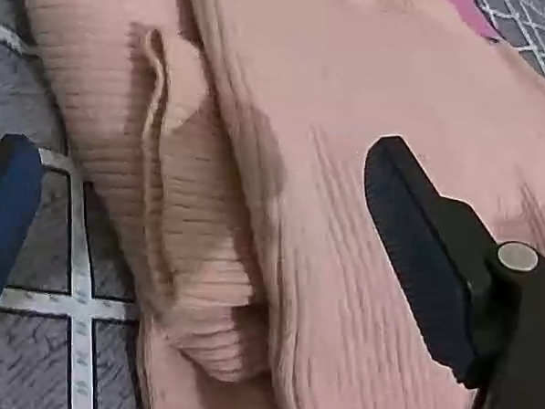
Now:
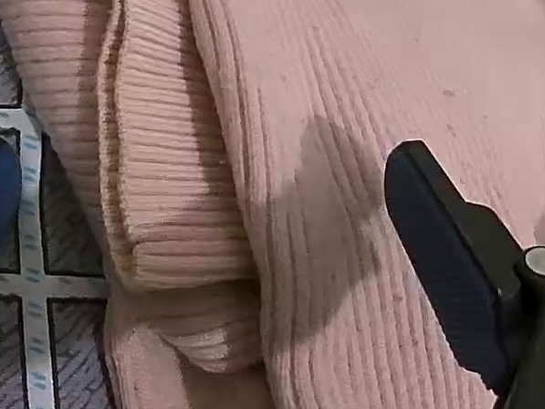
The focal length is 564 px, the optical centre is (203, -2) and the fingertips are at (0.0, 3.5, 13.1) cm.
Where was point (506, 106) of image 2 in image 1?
[469, 165]
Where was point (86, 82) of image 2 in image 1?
[131, 140]
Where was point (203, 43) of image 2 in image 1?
[223, 110]
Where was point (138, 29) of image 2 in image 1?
[176, 98]
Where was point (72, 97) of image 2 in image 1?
[119, 151]
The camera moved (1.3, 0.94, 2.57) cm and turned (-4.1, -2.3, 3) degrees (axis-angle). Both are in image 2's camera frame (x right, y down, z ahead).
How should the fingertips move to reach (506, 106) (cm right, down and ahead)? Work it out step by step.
Same point in image 1: (469, 165)
Lens distortion: too large to triangulate
Estimated depth: about 18.3 cm
Right of the camera: about 11.1 cm
Down from the camera: about 3.9 cm
Offset = (right, down, depth) - fingertips = (11.1, 3.9, 18.3) - (0.0, 3.5, 13.1) = (11.1, 0.4, 5.2) cm
Between the fingers? no
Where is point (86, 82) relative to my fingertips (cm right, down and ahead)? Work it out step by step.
Same point in image 1: (131, 140)
Lens distortion: small
With the camera's turn undone = (131, 140) rotated by (4.1, 2.3, -3) degrees = (161, 100)
Shift in x = 161 - 86 = 75 px
Pixels from centre = 161 - 203 = -42 px
Depth = (focal length * move right - pixels from centre * move ahead) / shift = (564 * 1.3 - (-42) * 2.57) / 75 = (733.2 - (-107.94)) / 75 = 841.14 / 75 = 11.2 cm
Right of the camera = (x - centre x) * depth / focal length = (86 - 203) * 11.2 / 564 = -2.3 cm
Down from the camera = (y - centre y) * depth / focal length = (82 - (-2)) * 11.2 / 564 = 1.7 cm
Offset = (right, down, depth) - fingertips = (-2.3, 1.7, 11.2) - (0.0, 3.5, 13.1) = (-2.3, -1.8, -1.9) cm
Between the fingers? no
